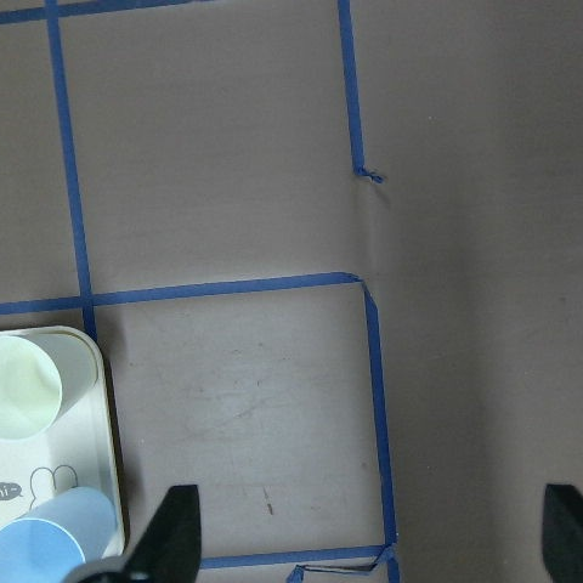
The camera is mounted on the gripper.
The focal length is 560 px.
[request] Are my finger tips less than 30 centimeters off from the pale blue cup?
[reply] no
